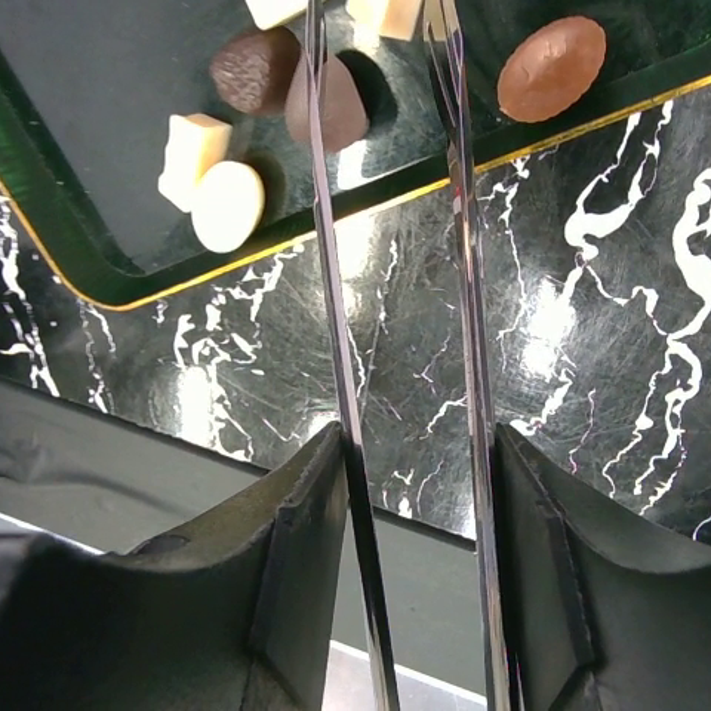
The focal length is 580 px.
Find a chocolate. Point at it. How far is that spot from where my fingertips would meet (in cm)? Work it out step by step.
Where the fingertips would meet: at (419, 437), depth ≈ 14.9 cm
Chocolate: at (554, 67), depth ≈ 18.4 cm
Forward = object depth - fingertip depth = 18.4 - 14.9 = 3.5 cm
Right of the fingertips ≈ 4.3 cm
Down from the fingertips ≈ -11.4 cm
Total distance = √(forward² + right² + down²) = √(3.5² + 4.3² + (-11.4)²) = 12.7 cm
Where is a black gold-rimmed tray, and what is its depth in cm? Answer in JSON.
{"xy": [67, 88], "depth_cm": 25.1}
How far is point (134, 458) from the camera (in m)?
0.35
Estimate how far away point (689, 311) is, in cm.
23.2
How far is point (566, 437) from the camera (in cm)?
27.3
